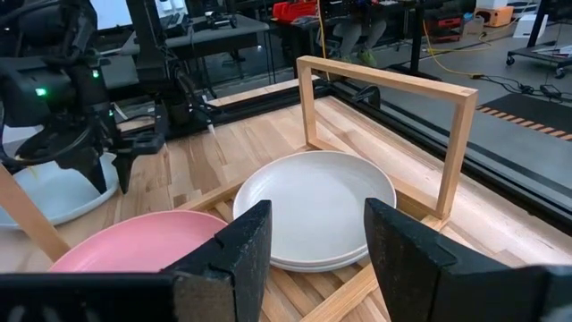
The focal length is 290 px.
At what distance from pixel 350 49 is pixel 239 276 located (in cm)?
292.4

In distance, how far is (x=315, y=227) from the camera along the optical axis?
35.8 cm

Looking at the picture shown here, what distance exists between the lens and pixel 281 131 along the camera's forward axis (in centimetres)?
60.7

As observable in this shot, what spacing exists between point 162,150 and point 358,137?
0.393 metres

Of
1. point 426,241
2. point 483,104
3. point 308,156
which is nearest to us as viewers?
point 426,241

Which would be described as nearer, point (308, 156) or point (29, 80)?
point (29, 80)

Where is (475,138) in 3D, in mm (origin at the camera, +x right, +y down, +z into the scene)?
(1265, -160, 1994)

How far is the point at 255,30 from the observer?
0.935 meters

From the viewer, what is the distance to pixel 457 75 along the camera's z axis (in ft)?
9.586

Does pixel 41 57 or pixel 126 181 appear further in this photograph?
pixel 126 181

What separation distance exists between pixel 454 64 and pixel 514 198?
3.376 m

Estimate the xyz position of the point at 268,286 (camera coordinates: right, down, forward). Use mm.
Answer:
(-25, 131, 305)

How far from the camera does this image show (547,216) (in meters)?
0.332

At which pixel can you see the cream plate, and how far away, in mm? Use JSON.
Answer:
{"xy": [312, 206], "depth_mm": 390}

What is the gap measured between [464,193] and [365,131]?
0.222m

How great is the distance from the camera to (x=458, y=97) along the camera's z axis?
0.260 m

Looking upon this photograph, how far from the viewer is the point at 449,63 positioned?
325.2 centimetres

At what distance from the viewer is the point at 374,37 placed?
9.002 feet
